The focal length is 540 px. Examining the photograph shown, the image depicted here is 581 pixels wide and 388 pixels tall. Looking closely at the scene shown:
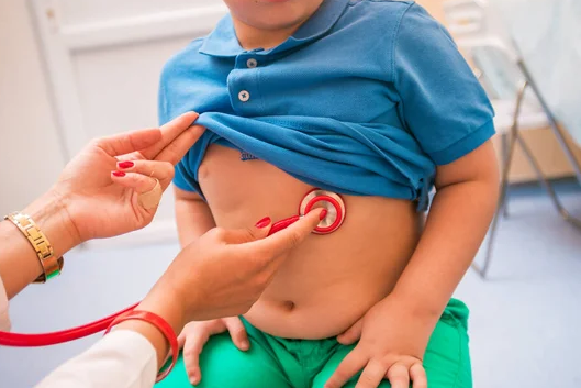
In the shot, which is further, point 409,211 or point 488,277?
point 488,277

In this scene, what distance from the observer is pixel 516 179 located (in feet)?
7.85

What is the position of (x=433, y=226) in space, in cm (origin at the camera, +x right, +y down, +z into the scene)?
(19, 4, 71)

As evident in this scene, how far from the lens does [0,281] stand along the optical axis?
2.13 ft

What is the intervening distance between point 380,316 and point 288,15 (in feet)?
1.28

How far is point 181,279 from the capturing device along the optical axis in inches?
23.4

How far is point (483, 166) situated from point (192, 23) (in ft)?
5.42

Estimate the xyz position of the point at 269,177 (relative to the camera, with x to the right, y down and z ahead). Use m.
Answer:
(-0.03, -0.02, 0.71)

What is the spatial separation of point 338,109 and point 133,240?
6.08ft

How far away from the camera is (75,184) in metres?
0.73

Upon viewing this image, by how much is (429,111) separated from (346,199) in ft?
0.49

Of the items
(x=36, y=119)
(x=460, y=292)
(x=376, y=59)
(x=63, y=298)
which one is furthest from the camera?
(x=36, y=119)

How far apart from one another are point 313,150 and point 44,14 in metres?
1.90

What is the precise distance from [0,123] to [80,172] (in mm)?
1832

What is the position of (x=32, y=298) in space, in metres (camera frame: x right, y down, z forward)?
(-0.92, 0.37, 1.94)

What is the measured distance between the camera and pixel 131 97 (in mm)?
2206

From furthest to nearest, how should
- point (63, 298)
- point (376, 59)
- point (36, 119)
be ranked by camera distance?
point (36, 119)
point (63, 298)
point (376, 59)

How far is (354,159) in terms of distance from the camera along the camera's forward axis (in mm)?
660

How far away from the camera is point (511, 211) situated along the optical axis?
2.17 m

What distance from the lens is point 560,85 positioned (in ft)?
4.05

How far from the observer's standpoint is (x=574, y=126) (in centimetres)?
118

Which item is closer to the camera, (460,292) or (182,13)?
(460,292)

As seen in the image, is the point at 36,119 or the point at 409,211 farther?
the point at 36,119
